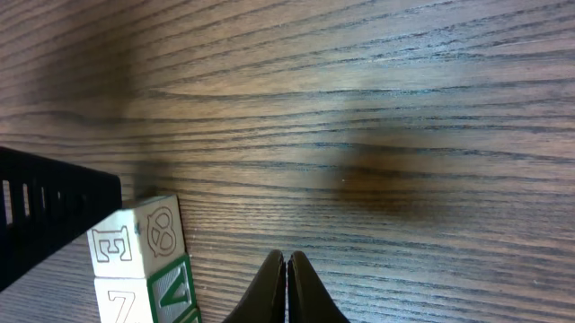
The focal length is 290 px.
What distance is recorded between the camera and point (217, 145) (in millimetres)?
140

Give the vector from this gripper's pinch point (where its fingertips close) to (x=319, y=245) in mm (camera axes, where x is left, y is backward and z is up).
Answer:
(-16, -35, -3)

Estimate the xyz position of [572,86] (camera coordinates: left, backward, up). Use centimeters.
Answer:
(-9.8, -9.8, 2.5)

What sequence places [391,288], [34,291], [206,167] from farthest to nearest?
1. [34,291]
2. [206,167]
3. [391,288]

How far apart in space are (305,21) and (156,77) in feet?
0.261

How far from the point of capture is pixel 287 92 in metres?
0.128

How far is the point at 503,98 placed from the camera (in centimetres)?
10.4

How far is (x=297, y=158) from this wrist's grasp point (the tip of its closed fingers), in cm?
5.0

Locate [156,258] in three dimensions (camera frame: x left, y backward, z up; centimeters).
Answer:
(5.8, -13.1, -4.5)

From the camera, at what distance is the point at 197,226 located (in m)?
0.148

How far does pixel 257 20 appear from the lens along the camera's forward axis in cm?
12.9

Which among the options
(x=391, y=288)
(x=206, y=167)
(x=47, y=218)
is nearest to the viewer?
(x=47, y=218)

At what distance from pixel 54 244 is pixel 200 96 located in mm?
83

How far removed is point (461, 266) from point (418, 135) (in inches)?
2.15

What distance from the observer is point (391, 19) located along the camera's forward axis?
11.3 centimetres

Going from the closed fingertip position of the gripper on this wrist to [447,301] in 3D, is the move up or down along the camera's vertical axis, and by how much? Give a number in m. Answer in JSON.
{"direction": "down", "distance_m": 0.022}

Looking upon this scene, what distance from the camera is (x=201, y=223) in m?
0.147

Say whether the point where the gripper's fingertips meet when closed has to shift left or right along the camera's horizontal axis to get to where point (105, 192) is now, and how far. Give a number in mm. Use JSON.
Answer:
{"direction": "left", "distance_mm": 73}

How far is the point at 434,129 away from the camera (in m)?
0.112

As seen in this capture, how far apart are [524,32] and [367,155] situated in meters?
0.068

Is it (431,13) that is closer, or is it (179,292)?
(431,13)

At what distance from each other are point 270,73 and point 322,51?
24mm

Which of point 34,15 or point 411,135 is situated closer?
point 411,135

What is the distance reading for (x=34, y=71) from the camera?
17.2 cm

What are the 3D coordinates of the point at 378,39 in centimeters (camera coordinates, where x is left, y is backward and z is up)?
(-3.7, -11.5, 4.8)

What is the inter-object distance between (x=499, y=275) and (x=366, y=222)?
5.3cm

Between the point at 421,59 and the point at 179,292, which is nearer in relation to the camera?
the point at 421,59
